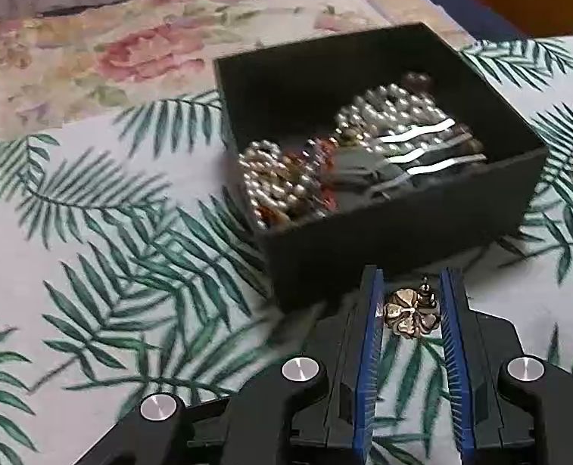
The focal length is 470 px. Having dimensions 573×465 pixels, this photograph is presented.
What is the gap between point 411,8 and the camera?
104.2 cm

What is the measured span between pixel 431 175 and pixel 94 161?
20.9 centimetres

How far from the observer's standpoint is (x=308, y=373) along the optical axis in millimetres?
84

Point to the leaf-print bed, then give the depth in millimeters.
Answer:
(58, 292), 223 millimeters

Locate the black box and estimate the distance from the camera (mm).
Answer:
[413,210], 173 mm

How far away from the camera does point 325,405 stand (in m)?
0.080

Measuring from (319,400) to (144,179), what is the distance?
215 millimetres

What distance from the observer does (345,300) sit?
0.205 m

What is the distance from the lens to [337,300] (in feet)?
0.673

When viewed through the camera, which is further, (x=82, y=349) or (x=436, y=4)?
(x=436, y=4)

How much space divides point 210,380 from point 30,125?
0.852 m

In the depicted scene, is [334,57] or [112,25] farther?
[112,25]

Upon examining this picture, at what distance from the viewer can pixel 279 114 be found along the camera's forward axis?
267 millimetres

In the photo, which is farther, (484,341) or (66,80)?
(66,80)

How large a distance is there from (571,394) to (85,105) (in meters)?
0.961

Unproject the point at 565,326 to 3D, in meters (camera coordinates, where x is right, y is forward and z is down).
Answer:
(0.121, 0.178, 0.046)

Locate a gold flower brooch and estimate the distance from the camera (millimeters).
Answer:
(408, 310), 128 millimeters

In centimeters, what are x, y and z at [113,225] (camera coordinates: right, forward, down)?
(-9.7, 24.8, -0.1)

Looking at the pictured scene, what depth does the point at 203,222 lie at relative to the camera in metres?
0.243

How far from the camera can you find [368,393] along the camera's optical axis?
82 millimetres
